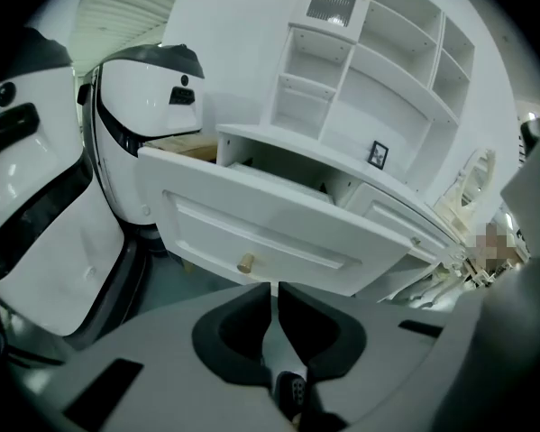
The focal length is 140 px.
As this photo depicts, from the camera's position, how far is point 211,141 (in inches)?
18.90

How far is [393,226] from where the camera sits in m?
0.34

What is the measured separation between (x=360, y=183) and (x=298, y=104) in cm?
69.6

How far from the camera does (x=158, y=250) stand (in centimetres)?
73.1

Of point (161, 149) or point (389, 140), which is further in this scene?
point (389, 140)

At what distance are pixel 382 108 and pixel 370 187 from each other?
76.0 cm

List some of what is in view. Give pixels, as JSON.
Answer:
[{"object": "brass knob", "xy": [246, 262]}]

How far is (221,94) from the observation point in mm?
735

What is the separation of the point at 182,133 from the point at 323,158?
0.73 m

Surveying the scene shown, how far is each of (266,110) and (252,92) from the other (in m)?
0.32

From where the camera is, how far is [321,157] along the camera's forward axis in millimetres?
307

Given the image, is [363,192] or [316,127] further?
[316,127]

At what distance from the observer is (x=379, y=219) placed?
35.4cm

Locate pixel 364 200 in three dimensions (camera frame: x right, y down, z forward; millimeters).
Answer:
(266, -43, 336)

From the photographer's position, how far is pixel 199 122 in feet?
2.29

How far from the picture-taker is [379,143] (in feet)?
2.24

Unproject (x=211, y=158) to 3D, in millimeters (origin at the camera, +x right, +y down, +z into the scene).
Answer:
(-225, -221, 480)

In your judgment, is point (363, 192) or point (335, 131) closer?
point (363, 192)
